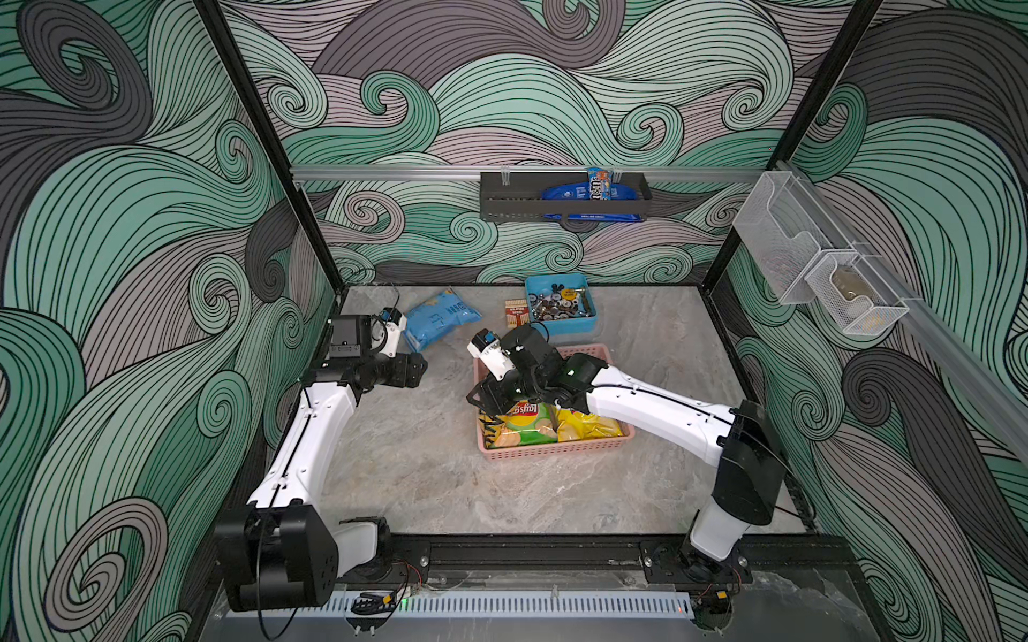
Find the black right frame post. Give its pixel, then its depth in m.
(723, 249), 1.161 m
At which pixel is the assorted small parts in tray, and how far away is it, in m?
(561, 304), 1.174 m
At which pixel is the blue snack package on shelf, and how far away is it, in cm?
(598, 186), 91.5 cm
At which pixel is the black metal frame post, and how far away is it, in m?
(294, 198), 1.003 m
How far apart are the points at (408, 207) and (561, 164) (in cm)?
42.4
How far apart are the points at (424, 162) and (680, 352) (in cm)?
84.7
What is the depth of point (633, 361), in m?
1.06
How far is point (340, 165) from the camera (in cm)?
96.9
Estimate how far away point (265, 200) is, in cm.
91.2
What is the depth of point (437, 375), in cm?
103.2
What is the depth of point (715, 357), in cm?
106.5
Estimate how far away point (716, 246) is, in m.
1.17
